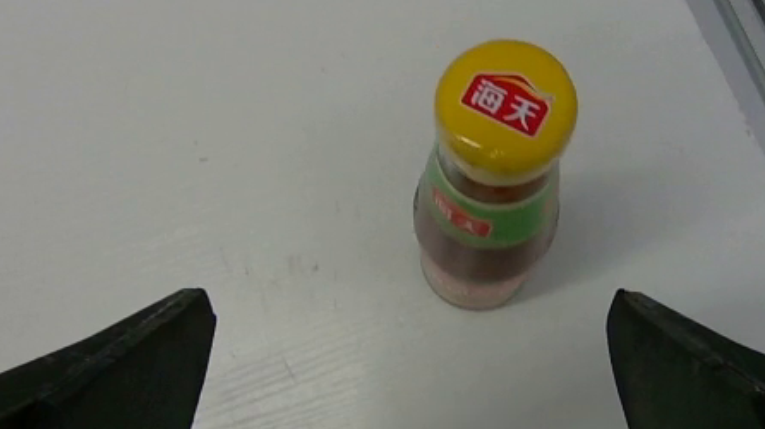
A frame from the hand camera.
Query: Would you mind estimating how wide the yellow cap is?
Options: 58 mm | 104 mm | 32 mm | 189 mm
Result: 32 mm
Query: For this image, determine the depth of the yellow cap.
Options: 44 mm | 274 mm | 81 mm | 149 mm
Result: 149 mm
